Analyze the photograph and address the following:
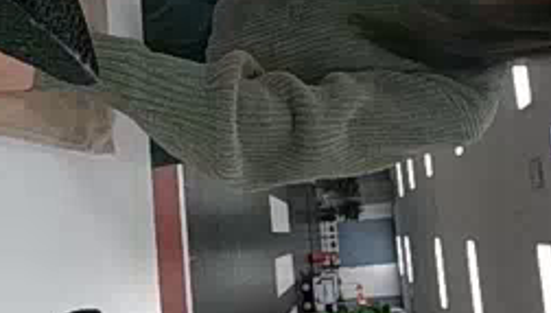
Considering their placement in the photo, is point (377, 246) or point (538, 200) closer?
point (538, 200)

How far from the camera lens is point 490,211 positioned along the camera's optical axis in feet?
17.14

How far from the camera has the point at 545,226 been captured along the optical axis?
3794 mm

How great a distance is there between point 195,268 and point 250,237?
1.92 metres

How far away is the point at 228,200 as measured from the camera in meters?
4.54

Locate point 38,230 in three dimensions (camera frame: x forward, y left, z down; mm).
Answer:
(451, 226, 71)

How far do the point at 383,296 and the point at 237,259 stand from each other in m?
5.77

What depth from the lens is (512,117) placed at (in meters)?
4.36

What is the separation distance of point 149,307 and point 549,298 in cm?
400.2

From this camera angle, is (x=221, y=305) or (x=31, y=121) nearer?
(x=31, y=121)

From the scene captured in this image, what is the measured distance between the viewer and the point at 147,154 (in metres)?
0.73

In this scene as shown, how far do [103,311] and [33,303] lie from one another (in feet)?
0.41

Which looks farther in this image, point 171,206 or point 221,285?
point 221,285

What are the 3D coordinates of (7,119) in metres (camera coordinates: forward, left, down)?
(0.430, 0.239, -0.033)

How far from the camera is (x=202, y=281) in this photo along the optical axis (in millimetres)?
3475

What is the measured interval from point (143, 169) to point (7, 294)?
32.5cm

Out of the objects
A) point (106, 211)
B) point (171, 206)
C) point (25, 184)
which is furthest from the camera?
point (171, 206)

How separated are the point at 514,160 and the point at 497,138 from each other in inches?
18.78

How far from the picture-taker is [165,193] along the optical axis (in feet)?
9.81

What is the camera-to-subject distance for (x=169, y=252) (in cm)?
294.2

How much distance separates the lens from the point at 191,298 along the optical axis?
3.22m

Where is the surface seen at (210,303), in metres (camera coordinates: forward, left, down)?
(3.641, 0.504, 1.147)

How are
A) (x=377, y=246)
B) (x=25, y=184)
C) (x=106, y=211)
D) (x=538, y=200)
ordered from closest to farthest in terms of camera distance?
(x=25, y=184) < (x=106, y=211) < (x=538, y=200) < (x=377, y=246)
